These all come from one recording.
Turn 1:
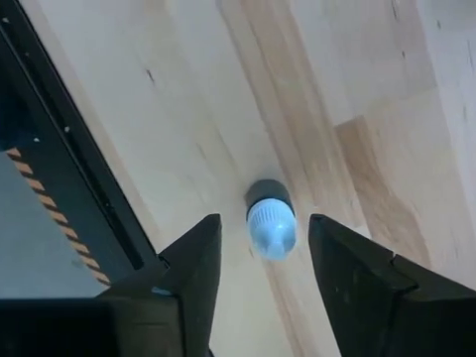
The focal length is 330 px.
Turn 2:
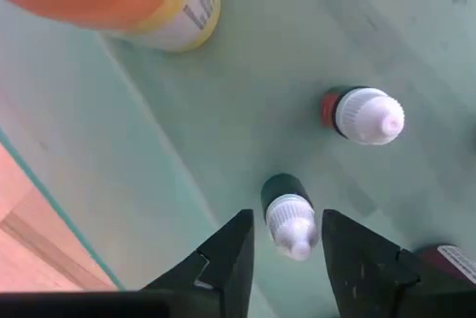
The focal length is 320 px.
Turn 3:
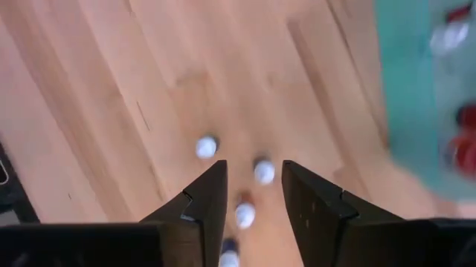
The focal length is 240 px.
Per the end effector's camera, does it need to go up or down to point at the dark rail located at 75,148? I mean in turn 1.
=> Up
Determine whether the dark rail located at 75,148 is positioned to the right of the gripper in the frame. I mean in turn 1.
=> No
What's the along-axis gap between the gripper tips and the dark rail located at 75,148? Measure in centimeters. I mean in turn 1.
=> 4.0 cm
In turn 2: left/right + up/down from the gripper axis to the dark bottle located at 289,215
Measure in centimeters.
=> Left 0.3 cm, up 0.7 cm
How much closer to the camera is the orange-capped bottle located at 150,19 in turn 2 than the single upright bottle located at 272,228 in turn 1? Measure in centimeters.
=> 3.9 cm
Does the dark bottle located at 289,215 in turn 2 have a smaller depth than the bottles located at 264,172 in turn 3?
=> Yes
